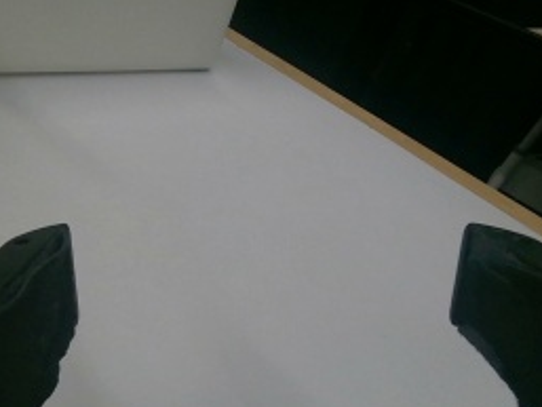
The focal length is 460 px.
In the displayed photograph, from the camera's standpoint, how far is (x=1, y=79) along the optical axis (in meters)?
0.32

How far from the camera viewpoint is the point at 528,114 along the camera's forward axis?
1.64m

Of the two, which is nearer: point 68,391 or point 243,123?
point 68,391

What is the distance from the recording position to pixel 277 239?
285 mm

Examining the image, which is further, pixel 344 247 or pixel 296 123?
pixel 296 123

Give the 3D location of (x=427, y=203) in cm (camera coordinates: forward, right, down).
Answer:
(39.7, 12.8, 0.0)

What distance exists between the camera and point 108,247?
227 mm

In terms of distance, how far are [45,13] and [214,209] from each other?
7.49 inches

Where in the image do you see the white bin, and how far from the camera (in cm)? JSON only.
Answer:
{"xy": [62, 17], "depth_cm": 32.5}

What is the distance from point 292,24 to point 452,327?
5.002 feet

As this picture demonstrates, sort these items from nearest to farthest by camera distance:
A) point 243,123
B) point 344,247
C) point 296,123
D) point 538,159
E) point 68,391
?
1. point 68,391
2. point 344,247
3. point 243,123
4. point 296,123
5. point 538,159

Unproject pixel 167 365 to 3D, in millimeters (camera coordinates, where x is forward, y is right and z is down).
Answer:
(187, -44, 68)

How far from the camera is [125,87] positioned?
37.7 cm

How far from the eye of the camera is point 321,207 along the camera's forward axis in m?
0.33

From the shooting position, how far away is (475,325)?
3.62 inches

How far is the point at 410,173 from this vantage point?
433 millimetres

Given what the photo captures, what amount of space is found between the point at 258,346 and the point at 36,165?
0.17 metres

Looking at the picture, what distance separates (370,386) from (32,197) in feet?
0.65
